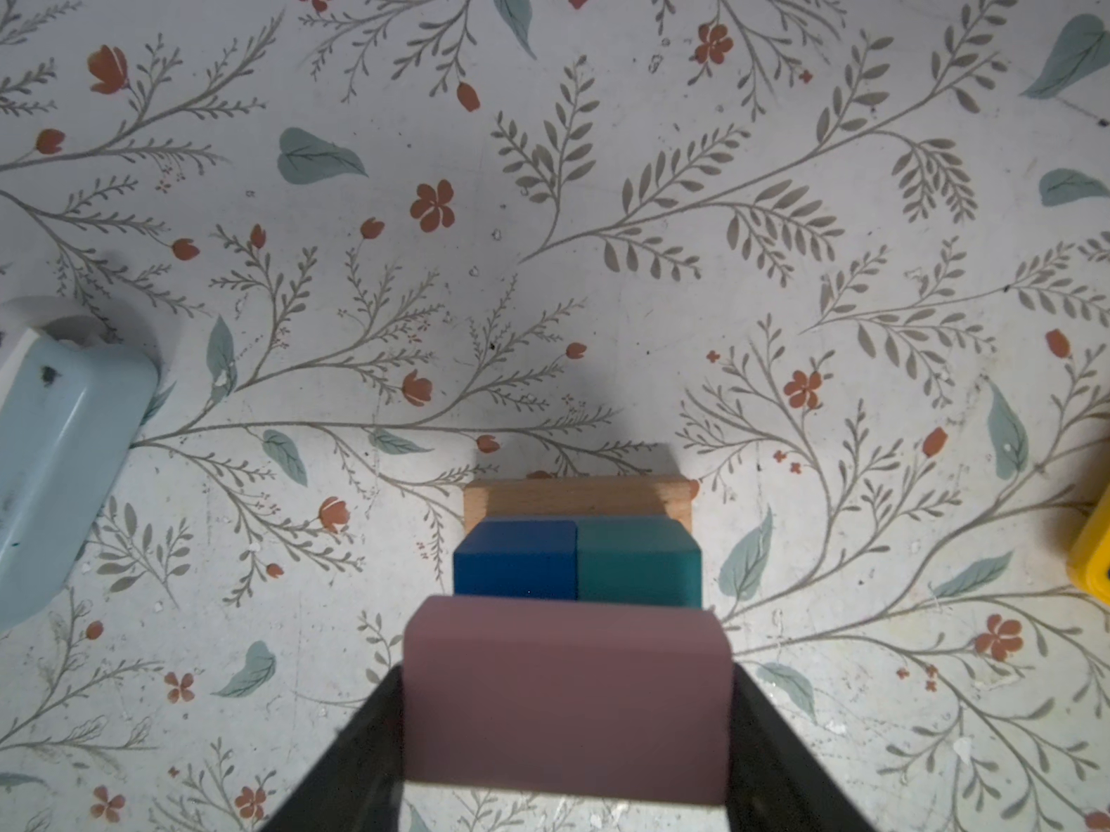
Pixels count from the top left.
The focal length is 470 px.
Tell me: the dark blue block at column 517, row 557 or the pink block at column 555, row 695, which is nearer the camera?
the pink block
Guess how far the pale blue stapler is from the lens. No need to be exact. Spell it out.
fifteen centimetres
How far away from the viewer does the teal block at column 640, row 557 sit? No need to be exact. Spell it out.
eleven centimetres
